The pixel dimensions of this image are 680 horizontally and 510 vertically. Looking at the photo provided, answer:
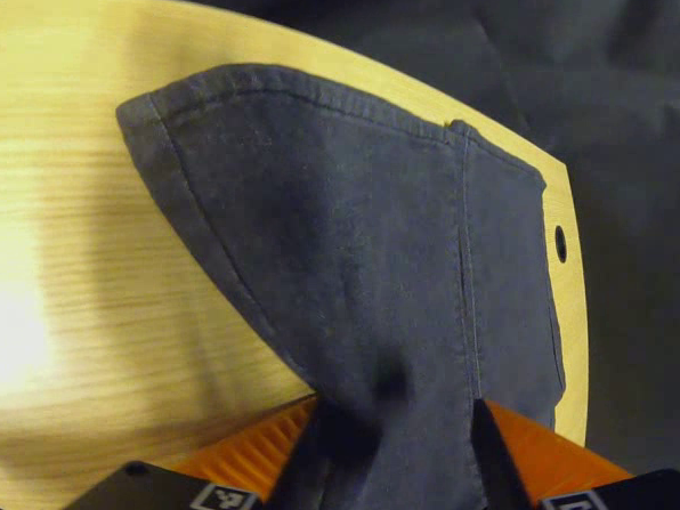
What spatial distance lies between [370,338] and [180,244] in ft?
0.315

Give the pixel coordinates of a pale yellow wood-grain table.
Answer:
[21,291]

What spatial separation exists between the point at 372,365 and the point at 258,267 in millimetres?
76

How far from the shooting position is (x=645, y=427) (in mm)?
428

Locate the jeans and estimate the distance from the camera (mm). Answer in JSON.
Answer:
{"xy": [363, 269], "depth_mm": 168}

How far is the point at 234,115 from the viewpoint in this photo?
4.81 inches

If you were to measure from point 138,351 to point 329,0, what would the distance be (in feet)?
2.222

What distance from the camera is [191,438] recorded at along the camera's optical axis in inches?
4.26

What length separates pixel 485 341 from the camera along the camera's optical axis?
0.808 feet

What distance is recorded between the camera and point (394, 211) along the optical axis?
19.0 cm

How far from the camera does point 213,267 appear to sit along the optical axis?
0.408 ft

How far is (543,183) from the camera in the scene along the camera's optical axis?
0.397 meters

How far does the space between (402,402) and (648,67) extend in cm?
70.9

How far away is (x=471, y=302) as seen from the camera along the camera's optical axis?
239 mm

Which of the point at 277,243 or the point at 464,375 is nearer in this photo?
the point at 277,243

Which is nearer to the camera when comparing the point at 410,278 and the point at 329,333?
the point at 329,333

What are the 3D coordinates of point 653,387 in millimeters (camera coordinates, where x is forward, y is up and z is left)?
(431, -280, -543)

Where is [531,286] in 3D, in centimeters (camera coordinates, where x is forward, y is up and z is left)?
(33.1, -3.8, -19.2)

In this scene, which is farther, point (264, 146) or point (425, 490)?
point (425, 490)
